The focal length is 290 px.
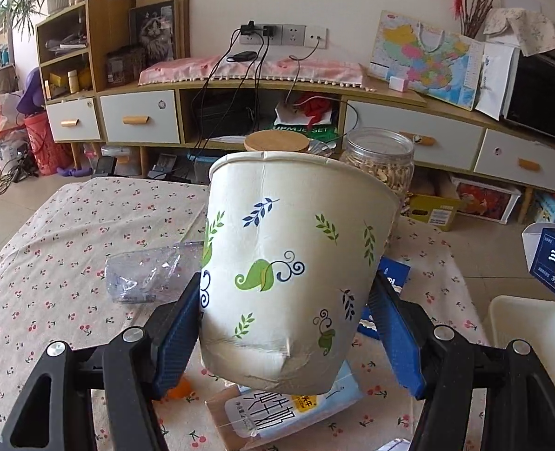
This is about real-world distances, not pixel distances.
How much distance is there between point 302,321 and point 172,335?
0.040m

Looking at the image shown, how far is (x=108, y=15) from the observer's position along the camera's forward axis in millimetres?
774

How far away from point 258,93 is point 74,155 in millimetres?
976

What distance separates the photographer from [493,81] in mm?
662

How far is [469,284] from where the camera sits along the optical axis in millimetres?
715

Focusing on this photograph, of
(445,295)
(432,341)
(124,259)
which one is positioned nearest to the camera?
(432,341)

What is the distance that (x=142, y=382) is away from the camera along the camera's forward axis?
0.200 ft

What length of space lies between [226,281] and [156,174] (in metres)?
1.016

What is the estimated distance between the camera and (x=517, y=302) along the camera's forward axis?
347 mm

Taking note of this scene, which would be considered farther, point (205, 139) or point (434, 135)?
point (205, 139)

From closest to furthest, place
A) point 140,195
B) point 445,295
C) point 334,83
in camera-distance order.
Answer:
point 445,295
point 140,195
point 334,83

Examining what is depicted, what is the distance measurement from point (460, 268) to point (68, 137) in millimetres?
1666

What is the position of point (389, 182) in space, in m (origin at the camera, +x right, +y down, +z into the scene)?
(0.129, -0.049, 0.311)

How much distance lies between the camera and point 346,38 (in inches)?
35.09

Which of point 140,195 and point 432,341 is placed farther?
point 140,195

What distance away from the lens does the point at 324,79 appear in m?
0.790

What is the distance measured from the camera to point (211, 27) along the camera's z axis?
942 mm

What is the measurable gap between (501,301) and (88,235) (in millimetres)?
677

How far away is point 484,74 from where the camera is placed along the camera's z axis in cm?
71.4

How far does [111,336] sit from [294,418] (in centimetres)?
21.1

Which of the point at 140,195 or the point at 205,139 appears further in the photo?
the point at 205,139

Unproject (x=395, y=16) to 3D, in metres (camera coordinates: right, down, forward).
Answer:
(0.432, -0.771, 0.785)

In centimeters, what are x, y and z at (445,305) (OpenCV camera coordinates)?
(21.0, 10.4, 30.7)
